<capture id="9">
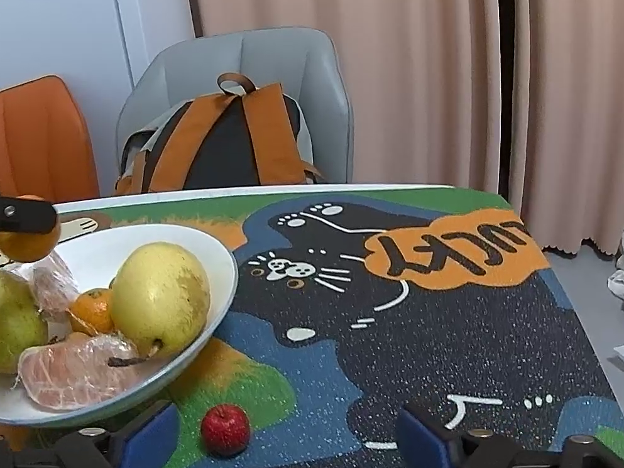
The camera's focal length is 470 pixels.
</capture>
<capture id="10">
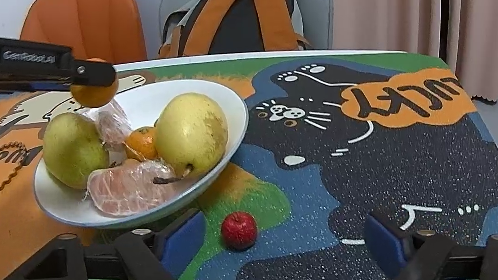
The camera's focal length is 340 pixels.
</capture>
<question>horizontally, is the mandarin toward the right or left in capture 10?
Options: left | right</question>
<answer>left</answer>
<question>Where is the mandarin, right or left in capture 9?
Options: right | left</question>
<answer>left</answer>
